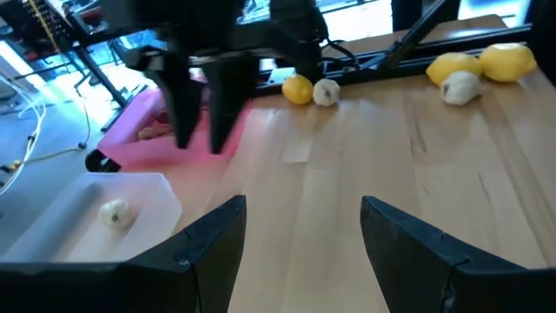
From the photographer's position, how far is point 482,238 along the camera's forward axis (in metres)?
0.272

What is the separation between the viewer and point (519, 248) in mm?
257

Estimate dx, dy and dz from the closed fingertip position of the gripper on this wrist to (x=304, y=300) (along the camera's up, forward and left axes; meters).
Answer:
(-0.122, 0.171, -0.014)

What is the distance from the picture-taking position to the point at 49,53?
75.84 inches

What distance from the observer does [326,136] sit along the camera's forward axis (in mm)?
441

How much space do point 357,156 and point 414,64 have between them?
20.9 centimetres

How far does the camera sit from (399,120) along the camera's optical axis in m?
0.419

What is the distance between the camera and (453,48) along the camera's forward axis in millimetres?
483

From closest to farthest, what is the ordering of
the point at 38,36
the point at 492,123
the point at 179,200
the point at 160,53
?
the point at 160,53 < the point at 492,123 < the point at 179,200 < the point at 38,36

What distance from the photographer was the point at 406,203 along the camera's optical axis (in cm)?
32.2

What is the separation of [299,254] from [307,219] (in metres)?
0.046

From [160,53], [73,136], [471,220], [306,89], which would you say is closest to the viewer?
[160,53]

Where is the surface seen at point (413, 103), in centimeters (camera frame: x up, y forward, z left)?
(8.6, 43.5, -20.7)

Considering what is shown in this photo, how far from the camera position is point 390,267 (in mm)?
87

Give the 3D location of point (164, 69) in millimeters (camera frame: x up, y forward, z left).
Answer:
(80, 250, 104)

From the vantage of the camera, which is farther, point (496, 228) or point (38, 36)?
point (38, 36)

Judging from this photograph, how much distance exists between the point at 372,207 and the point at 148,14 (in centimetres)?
18.7

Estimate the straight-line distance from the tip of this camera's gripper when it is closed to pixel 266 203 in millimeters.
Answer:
278

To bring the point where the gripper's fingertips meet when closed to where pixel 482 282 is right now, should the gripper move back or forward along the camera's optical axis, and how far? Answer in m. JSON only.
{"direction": "back", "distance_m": 0.059}

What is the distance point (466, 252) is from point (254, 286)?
0.918 feet

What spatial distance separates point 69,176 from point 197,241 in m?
2.780

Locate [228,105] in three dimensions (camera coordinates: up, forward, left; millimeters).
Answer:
(45, 234, 43)

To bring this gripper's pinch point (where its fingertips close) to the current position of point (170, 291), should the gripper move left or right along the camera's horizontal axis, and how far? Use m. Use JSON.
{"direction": "left", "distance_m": 0.029}

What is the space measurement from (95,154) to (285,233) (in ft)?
1.412

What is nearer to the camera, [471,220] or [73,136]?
[471,220]

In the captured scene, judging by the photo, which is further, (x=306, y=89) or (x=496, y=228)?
(x=306, y=89)

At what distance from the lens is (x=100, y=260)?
395 mm
